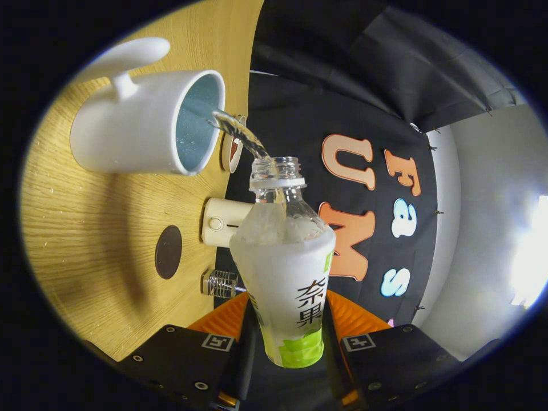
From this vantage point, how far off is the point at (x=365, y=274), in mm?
769 mm
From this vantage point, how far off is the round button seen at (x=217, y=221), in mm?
402 mm
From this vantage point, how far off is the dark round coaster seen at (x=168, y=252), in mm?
236 mm
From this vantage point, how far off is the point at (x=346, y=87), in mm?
821 mm
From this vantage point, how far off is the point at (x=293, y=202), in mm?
96 mm
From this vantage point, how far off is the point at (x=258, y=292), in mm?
93 mm
